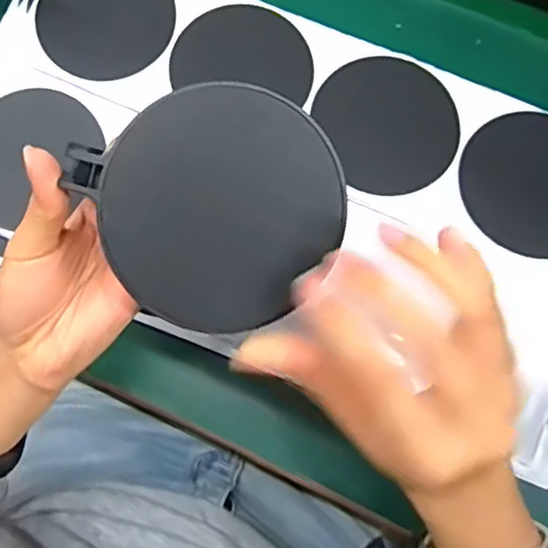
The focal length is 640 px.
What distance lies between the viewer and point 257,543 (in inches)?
18.27

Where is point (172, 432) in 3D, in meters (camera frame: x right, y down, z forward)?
(-0.087, 0.126, 0.532)

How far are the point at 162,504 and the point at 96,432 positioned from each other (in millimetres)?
102

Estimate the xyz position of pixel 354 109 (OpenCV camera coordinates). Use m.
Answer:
(0.051, -0.111, 0.422)

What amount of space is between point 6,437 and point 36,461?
206 millimetres

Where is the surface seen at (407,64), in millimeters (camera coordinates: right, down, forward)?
(87, -143, 430)

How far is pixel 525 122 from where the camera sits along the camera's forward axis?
1.404ft

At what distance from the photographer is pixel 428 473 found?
0.239 meters

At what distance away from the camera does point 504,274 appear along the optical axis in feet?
1.359

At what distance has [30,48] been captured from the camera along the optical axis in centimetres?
40.1

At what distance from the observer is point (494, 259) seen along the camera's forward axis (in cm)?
41.5

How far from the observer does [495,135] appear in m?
0.425

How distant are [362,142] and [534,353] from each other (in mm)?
162

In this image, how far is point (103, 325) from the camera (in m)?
0.283

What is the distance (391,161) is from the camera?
0.422 metres
